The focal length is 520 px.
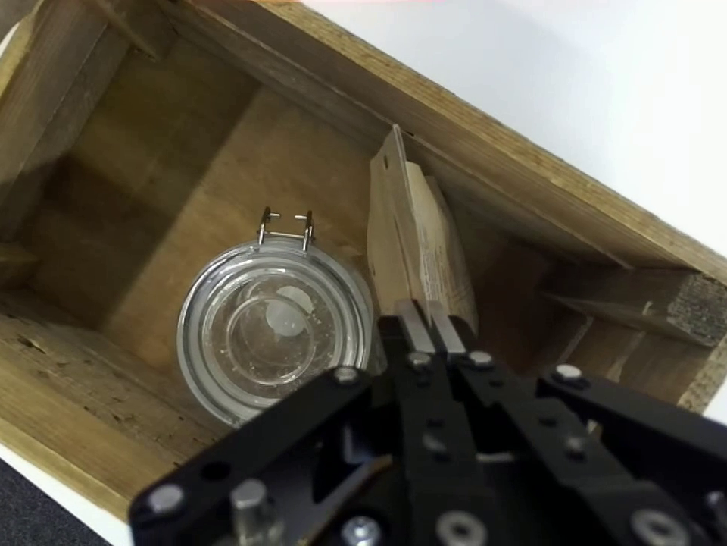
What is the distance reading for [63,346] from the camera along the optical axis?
292mm

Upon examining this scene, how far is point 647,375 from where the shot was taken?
9.41 inches

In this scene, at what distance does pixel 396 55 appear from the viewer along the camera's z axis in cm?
34.3

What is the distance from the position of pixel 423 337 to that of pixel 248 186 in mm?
226

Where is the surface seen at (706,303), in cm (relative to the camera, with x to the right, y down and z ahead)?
(13.1, 1.2, 21.3)

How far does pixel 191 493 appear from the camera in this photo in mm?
84

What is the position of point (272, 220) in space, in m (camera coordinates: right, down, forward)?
(-0.047, -0.027, 0.261)

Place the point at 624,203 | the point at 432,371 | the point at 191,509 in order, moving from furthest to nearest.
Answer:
the point at 624,203 → the point at 432,371 → the point at 191,509

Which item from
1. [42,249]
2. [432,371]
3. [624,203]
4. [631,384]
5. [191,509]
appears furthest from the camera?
[42,249]

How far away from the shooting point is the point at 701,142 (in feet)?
1.15

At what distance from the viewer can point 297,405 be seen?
0.11 m

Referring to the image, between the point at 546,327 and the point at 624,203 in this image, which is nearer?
the point at 624,203

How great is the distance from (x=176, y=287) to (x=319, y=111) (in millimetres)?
149

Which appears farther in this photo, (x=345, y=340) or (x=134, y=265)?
(x=134, y=265)

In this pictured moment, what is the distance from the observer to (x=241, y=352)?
243 millimetres

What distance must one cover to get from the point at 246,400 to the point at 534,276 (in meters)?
0.20

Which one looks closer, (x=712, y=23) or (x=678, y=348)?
(x=678, y=348)

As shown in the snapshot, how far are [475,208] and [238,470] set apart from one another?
26.9cm

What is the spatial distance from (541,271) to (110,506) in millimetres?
278

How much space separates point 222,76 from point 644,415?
0.31 m

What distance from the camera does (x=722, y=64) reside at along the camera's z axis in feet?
1.15

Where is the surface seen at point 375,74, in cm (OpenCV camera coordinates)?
(0.4, -7.8, 20.5)

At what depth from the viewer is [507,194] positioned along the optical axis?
0.26 metres
